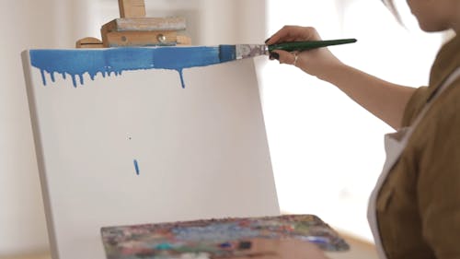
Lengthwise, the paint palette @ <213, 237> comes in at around 0.3 m.
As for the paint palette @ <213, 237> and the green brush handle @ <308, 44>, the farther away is the green brush handle.
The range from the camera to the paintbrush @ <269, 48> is 1.7 m.
